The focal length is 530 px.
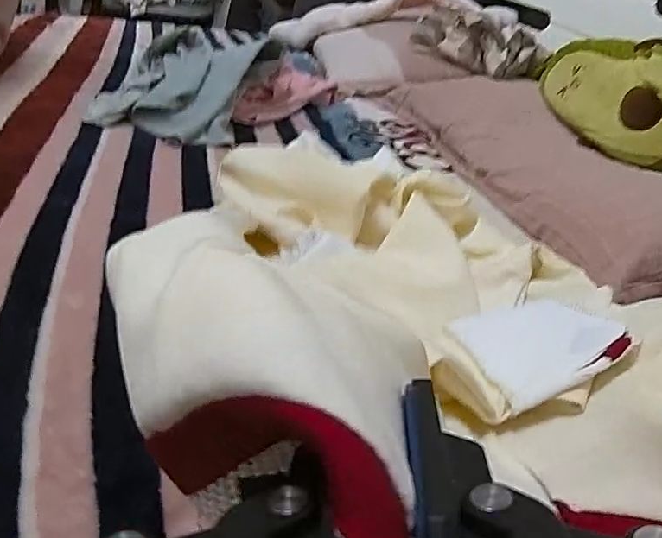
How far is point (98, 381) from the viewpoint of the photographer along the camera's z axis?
29.0 cm

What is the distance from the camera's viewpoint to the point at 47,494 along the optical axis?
0.22 m

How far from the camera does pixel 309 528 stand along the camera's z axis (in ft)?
0.27

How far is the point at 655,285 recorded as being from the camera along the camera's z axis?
1.631ft

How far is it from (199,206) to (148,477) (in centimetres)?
31.2

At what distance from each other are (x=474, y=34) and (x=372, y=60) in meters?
0.22

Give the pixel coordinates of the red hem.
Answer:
(320, 437)

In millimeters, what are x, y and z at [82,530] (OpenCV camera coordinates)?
(-120, 122, 209)

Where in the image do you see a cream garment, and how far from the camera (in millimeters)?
[233, 314], 115 millimeters

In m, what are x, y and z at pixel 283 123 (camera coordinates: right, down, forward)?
(-0.074, -0.220, 0.784)

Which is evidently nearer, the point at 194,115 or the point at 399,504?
the point at 399,504

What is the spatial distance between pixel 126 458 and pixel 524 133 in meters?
0.75

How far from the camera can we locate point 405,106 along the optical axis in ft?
3.11

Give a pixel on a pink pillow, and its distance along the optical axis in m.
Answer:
(563, 168), 0.685 m

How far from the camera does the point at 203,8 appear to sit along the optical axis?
199.9 cm

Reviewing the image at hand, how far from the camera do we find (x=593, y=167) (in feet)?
2.38

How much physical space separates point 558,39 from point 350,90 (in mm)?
537

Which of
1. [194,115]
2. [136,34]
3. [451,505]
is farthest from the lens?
[136,34]

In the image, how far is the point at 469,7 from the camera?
1.12m
